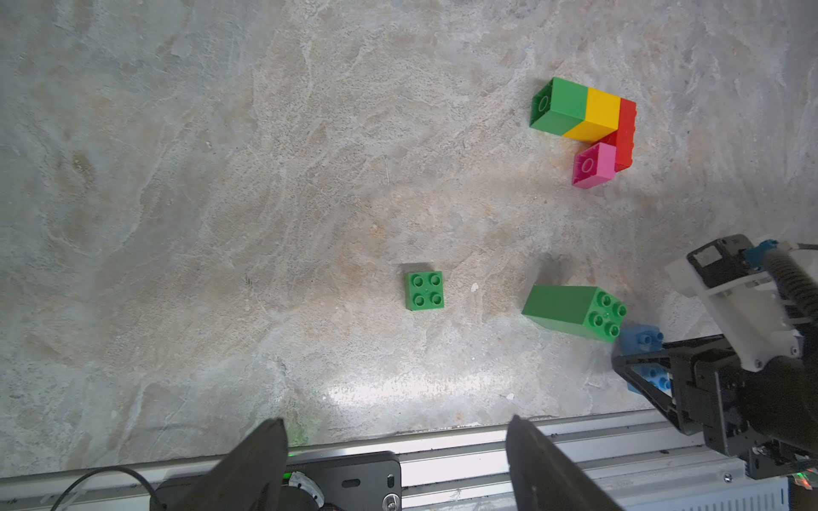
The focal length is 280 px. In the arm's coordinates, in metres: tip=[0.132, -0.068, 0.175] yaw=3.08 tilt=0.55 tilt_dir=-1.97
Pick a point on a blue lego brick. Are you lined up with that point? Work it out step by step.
Blue lego brick: pixel (640, 339)
Going straight down, the gripper lands at: (360, 336)
Offset right in the picture ≈ 0.296 m
Offset up in the picture ≈ -0.012 m
Picture right, in the arm's axes = (cos(yaw), sin(yaw)) = (cos(3.08), sin(3.08)) = (-0.998, 0.062)
Picture up, in the arm's axes = (-sin(yaw), cos(yaw)) = (-0.062, -0.998)
Move = offset right · picture right + offset up · picture up = 0.296 · (-0.998, 0.062) + (-0.012) · (-0.062, -0.998) = (-0.295, 0.030) m
Target = tip + move = (0.132, -0.068) + (-0.295, 0.030) = (-0.163, -0.038) m
Distance to move = √((-0.295)² + 0.030²) = 0.297 m
Lined up (within 0.02 m)? 0.297 ≥ 0.02, so no
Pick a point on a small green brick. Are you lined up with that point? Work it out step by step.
Small green brick: pixel (424, 282)
Going straight down, the gripper lands at: (360, 336)
Offset right in the picture ≈ 0.055 m
Offset up in the picture ≈ 0.044 m
Picture right, in the arm's axes = (cos(yaw), sin(yaw)) = (cos(3.08), sin(3.08)) = (-0.998, 0.062)
Picture up, in the arm's axes = (-sin(yaw), cos(yaw)) = (-0.062, -0.998)
Move = offset right · picture right + offset up · picture up = 0.055 · (-0.998, 0.062) + 0.044 · (-0.062, -0.998) = (-0.058, -0.041) m
Target = tip + move = (0.132, -0.068) + (-0.058, -0.041) = (0.074, -0.109) m
Distance to move = √((-0.058)² + (-0.041)²) = 0.071 m
Lined up (within 0.02 m)? 0.071 ≥ 0.02, so no
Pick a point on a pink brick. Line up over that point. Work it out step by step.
Pink brick: pixel (594, 162)
Going straight down, the gripper lands at: (360, 336)
Offset right in the picture ≈ 0.233 m
Offset up in the picture ≈ 0.159 m
Picture right, in the arm's axes = (cos(yaw), sin(yaw)) = (cos(3.08), sin(3.08)) = (-0.998, 0.062)
Picture up, in the arm's axes = (-sin(yaw), cos(yaw)) = (-0.062, -0.998)
Move = offset right · picture right + offset up · picture up = 0.233 · (-0.998, 0.062) + 0.159 · (-0.062, -0.998) = (-0.242, -0.144) m
Target = tip + move = (0.132, -0.068) + (-0.242, -0.144) = (-0.110, -0.212) m
Distance to move = √((-0.242)² + (-0.144)²) = 0.282 m
Lined up to begin with (within 0.02 m)? 0.282 ≥ 0.02, so no
